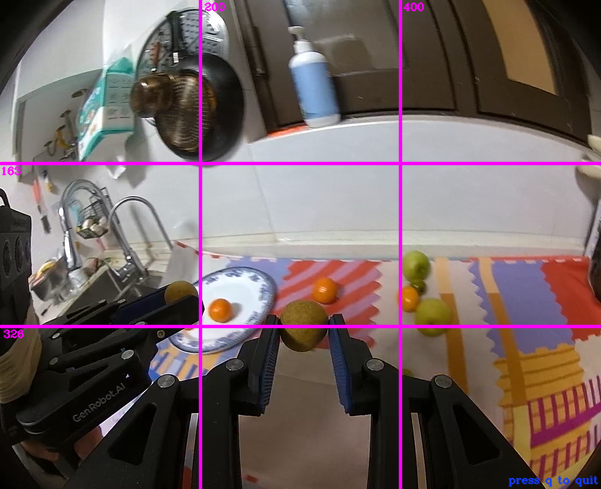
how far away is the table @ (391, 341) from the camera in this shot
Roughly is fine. 27 centimeters
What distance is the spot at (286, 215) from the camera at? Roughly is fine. 43 centimeters
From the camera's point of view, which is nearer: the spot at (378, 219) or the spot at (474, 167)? the spot at (474, 167)
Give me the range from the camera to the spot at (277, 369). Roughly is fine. 28 centimeters
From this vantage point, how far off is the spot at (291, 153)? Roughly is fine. 36 centimeters
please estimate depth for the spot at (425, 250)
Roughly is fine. 36 centimeters
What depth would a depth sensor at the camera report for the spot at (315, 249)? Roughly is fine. 44 centimeters
